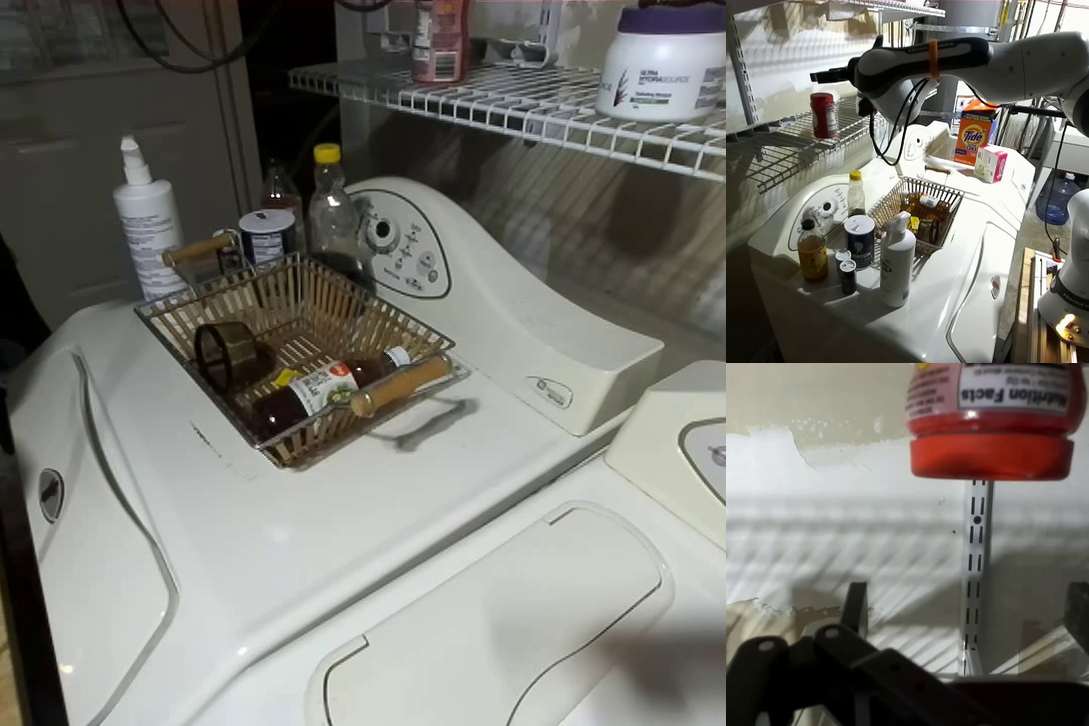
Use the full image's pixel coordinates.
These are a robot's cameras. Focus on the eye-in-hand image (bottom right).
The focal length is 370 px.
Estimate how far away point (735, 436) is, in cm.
41.4
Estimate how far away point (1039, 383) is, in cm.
11.9
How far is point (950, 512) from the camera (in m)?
0.415
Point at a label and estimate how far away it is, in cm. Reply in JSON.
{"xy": [1012, 385], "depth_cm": 11.7}
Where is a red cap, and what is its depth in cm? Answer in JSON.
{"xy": [991, 457], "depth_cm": 12.5}
